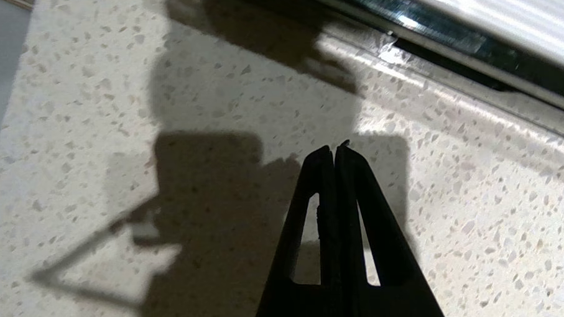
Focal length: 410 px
Could you figure out which of the spot at <416, 288> and the spot at <295, 84> is farther away?

The spot at <295, 84>.

Work out how far the spot at <439, 172> is from the camera's viewpoint. Round it.

0.19 m.

The spot at <121, 199>: less than 0.1 m from camera?

No.

